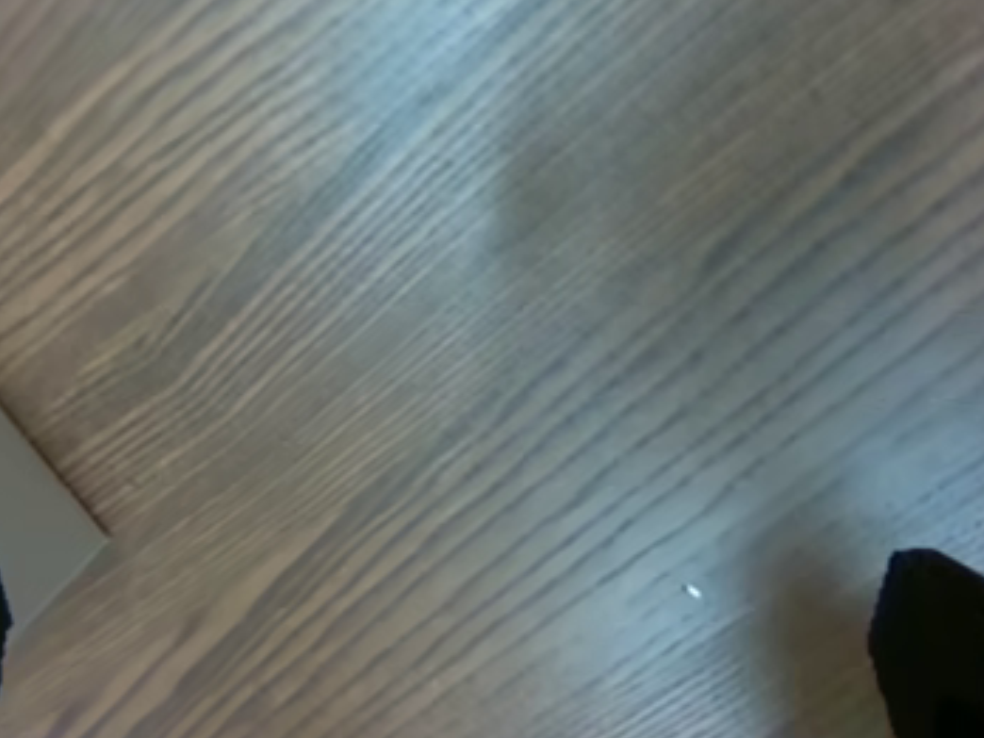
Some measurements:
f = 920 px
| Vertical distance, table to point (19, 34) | 0.000m. |
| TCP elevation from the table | 0.201m. |
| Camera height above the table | 0.284m. |
